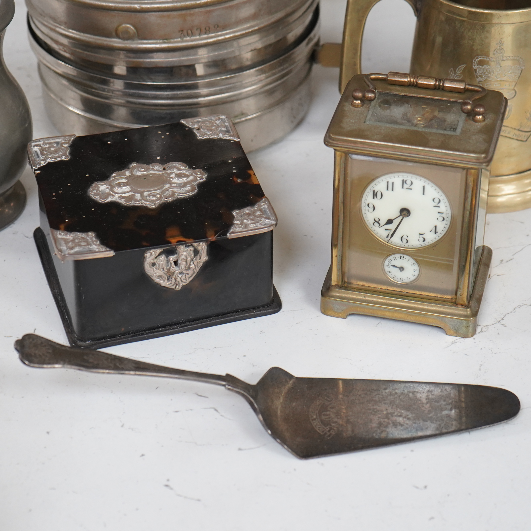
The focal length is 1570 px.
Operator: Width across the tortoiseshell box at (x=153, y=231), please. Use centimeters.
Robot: 11.6 cm
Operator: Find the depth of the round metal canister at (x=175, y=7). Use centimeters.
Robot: 83.4 cm
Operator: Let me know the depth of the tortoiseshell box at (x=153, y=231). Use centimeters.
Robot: 76.1 cm
